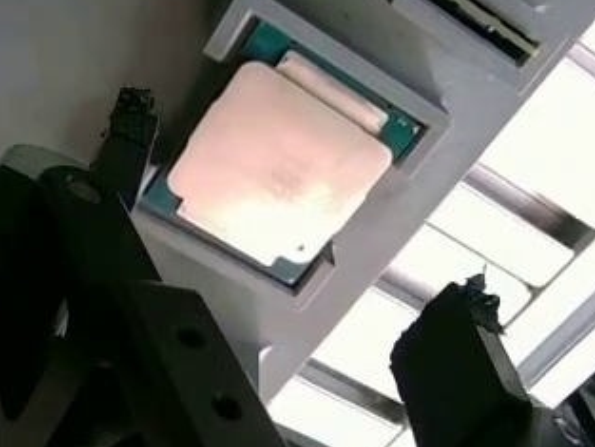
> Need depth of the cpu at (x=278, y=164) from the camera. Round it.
18 cm
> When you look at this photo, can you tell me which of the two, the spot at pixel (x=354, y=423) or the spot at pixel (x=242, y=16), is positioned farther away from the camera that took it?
The spot at pixel (x=354, y=423)
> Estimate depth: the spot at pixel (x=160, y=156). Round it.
19 cm
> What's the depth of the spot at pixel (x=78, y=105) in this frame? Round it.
19 cm
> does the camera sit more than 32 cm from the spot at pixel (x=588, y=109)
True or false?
False
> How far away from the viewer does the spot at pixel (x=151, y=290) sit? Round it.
9 cm
